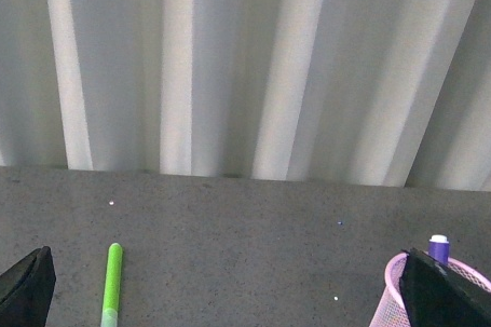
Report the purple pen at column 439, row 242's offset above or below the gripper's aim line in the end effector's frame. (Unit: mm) 165mm down
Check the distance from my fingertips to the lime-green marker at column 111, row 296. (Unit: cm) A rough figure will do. 36cm
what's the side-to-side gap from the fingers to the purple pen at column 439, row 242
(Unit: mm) 212mm to the right
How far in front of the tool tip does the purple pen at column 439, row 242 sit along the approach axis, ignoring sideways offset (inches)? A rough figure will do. 8in
